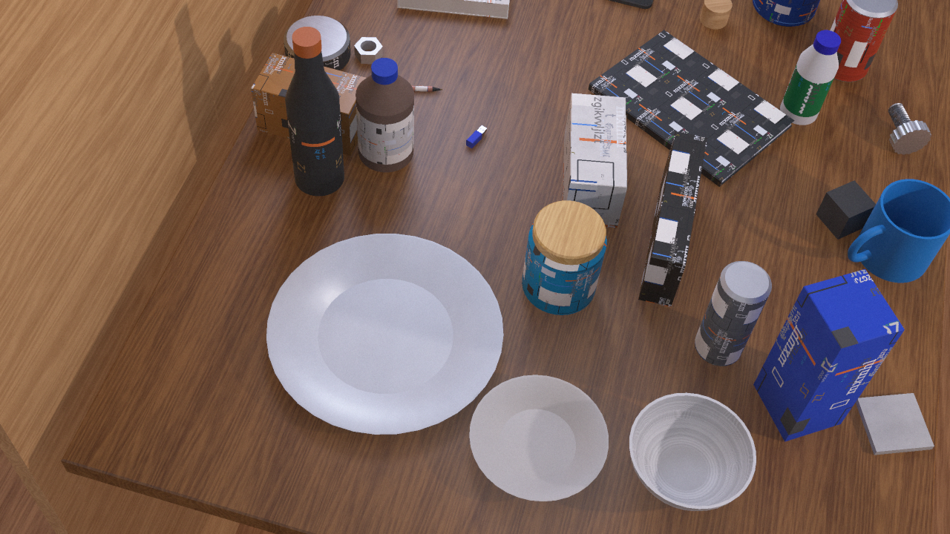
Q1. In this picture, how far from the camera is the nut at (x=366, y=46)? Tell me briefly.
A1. 151 centimetres.

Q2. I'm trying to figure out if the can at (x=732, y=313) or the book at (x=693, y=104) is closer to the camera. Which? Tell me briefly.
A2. The can, it seems.

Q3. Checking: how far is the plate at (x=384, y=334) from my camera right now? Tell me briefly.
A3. The depth is 126 centimetres.

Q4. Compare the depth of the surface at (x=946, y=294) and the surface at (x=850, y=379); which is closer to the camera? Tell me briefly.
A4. Should be the surface at (x=850, y=379).

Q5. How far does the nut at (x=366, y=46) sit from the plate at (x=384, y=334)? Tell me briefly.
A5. Close to 44 centimetres.

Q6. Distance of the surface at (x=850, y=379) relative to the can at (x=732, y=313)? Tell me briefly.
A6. roughly 13 centimetres

